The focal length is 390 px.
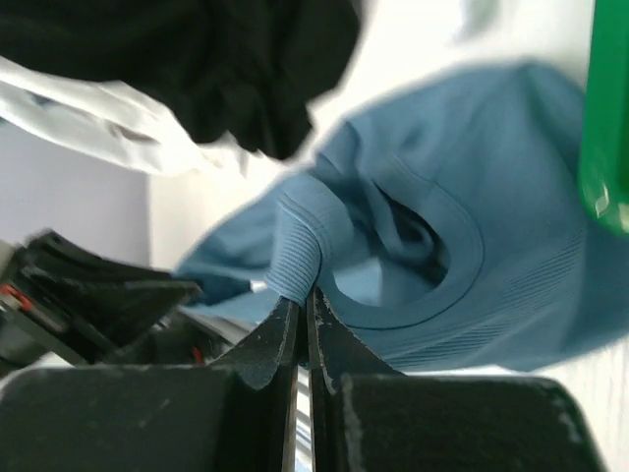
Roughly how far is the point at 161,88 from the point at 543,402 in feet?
1.573

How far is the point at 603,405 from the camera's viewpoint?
0.185 meters

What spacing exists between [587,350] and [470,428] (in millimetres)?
193

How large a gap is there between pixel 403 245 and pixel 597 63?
0.115 m

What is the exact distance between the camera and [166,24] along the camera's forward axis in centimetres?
39.8

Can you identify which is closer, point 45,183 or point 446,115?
point 446,115

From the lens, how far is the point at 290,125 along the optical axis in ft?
1.176

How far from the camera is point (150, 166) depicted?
0.514 meters

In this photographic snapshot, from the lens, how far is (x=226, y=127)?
39.7cm

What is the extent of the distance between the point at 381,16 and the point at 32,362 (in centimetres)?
36.3

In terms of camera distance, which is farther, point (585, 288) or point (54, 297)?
point (54, 297)

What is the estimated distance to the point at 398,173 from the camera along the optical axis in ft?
0.706

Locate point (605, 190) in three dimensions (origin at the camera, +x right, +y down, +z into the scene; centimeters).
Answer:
(9.8, -1.7, 12.8)

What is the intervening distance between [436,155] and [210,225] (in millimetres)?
394

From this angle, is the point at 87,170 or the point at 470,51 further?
the point at 87,170

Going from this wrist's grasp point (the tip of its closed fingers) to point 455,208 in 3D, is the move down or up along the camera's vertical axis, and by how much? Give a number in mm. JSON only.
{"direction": "up", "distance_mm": 36}

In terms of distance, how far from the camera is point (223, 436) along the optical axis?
3.1cm

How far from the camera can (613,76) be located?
12.5cm

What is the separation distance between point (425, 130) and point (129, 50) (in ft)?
1.127

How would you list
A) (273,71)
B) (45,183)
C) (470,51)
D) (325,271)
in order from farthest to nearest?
(45,183)
(273,71)
(470,51)
(325,271)

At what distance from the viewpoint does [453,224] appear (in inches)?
7.64

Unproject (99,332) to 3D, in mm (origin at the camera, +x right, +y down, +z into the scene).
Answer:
(-167, 72, 296)

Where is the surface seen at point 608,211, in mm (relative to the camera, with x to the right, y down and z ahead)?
(99, -9, 128)

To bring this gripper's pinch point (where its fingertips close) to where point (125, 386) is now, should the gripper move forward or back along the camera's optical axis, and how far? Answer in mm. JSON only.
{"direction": "back", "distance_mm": 116}

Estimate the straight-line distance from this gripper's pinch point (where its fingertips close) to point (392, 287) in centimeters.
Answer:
7.9

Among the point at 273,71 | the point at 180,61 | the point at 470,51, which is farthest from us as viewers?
the point at 180,61

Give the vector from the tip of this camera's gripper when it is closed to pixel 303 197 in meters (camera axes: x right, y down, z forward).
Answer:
(-0.001, -0.037, 0.005)
